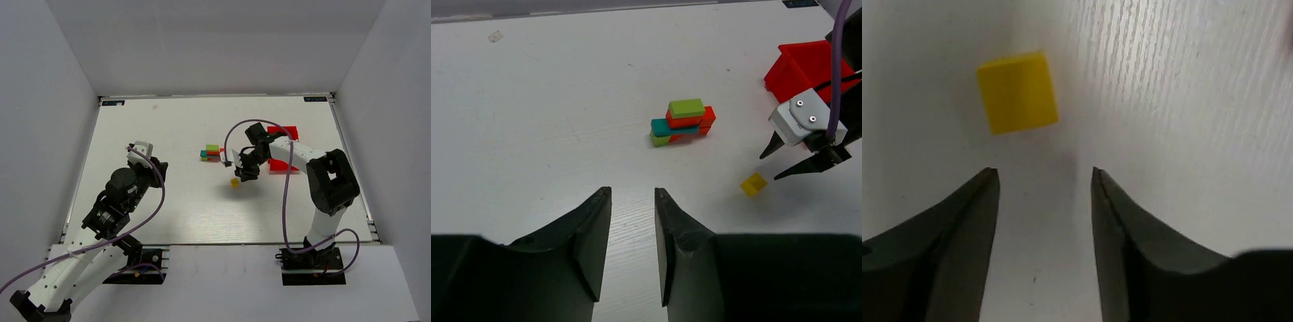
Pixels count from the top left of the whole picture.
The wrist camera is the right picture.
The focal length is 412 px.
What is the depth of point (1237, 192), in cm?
18.3
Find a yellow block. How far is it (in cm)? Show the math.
Position in the image: (1017, 92)
Endpoints: (1009, 57), (1026, 129)
Size in the image = sqrt((1026 - 1009)^2 + (129 - 57)^2) = 74 px
True size: about 2.6 cm
Depth = focal length * true size / size in the image = 412 * 2.6 / 74 = 14.5 cm
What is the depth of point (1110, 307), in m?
0.110
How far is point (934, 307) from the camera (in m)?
0.083
